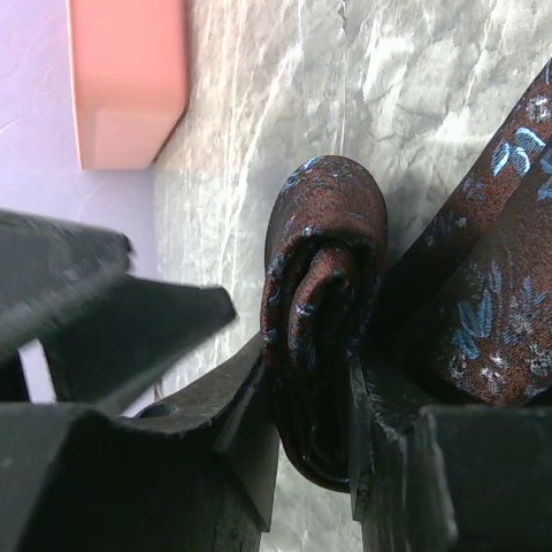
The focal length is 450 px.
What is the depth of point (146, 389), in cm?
16.5
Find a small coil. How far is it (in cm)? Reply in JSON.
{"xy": [323, 288], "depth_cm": 8.9}
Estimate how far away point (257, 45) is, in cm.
22.5
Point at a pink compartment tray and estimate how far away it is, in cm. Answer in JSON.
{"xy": [128, 81], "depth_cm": 34.1}
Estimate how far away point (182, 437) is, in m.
0.05
